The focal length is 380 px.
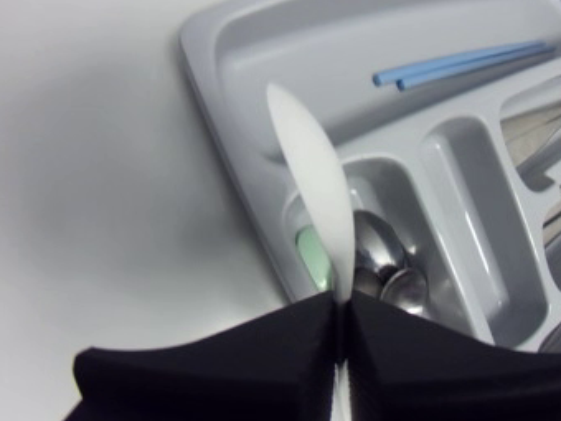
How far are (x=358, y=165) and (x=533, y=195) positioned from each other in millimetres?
97

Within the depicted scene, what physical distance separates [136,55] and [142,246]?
0.097m

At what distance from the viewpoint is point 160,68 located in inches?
6.96

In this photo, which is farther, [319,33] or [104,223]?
[319,33]

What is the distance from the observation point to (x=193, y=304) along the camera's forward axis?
0.174 meters

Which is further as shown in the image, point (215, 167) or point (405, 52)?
point (405, 52)

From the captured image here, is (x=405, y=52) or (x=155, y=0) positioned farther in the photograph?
(x=405, y=52)

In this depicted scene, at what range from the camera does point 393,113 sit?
0.646 ft

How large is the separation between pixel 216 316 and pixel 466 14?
0.251m

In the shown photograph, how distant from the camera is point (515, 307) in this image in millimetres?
182

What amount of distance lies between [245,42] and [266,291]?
123 mm

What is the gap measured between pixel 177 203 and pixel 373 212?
0.098m

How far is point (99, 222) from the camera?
0.168 metres

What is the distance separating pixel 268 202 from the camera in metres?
0.151

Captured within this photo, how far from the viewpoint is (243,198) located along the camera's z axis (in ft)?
0.511

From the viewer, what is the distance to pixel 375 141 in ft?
0.504

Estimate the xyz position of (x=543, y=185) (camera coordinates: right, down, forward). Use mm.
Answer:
(146, -13, 172)

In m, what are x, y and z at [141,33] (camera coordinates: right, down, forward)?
(-0.078, -0.092, 0.176)

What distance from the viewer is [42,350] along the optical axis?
157 mm

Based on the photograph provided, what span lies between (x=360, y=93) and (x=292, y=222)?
3.44 inches

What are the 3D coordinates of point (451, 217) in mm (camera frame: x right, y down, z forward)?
(92, 4, 189)
